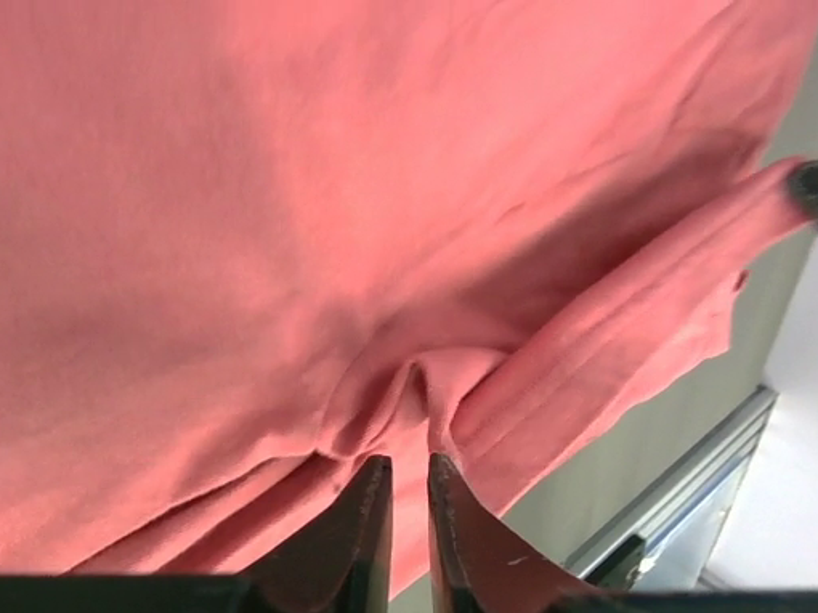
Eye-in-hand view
What's the distance from the claw tips to the pink cloth at (220, 249)? Round it. 6 centimetres away.
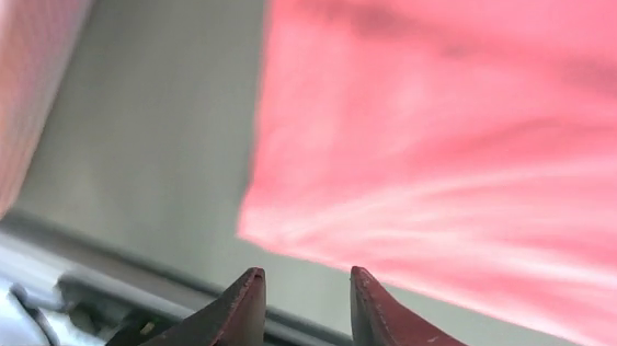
What's the distance from the claw tips to the pink cloth at (453, 143)? Round it. 10 centimetres away.
